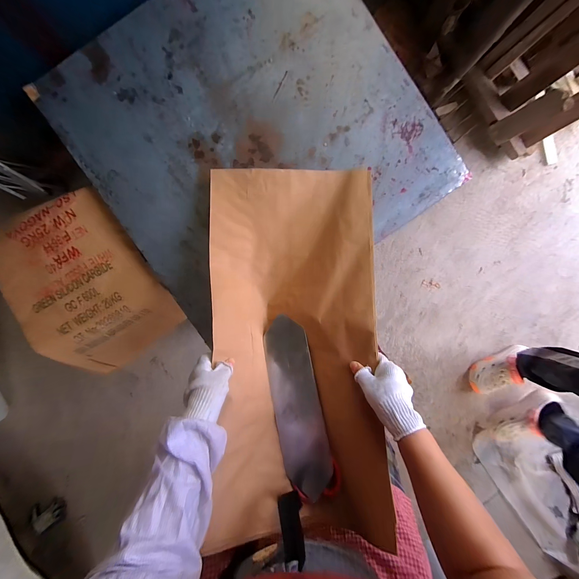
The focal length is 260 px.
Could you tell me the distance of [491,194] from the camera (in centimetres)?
112.7

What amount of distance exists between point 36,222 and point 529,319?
1.78 metres

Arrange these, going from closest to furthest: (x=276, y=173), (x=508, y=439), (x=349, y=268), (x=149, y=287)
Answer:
(x=349, y=268)
(x=276, y=173)
(x=149, y=287)
(x=508, y=439)

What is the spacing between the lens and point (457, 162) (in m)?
0.65

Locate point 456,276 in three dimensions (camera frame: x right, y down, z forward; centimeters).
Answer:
(72.4, -5.7, 113.6)

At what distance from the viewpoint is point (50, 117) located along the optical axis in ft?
2.04

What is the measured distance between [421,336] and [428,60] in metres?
1.12

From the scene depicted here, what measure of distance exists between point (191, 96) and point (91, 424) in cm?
144.5

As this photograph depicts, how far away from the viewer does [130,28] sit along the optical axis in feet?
2.02

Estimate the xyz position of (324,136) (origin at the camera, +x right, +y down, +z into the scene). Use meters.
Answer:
(0.088, -0.377, 0.648)

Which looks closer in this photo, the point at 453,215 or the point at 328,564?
the point at 328,564

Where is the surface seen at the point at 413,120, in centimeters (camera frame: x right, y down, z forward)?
(30.6, -41.8, 65.0)

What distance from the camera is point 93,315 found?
69.5 centimetres

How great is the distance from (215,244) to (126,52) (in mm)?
513

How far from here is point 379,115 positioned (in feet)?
2.12

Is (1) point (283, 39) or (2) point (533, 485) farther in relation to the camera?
(2) point (533, 485)

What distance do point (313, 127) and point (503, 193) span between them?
994 millimetres

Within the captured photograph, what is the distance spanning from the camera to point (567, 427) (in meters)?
0.87

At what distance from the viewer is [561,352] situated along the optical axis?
875 mm

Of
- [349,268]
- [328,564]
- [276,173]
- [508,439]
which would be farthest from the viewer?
[508,439]

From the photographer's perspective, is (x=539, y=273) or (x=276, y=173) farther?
(x=539, y=273)

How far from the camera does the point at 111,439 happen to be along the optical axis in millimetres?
1245

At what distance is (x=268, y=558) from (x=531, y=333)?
1.34 metres
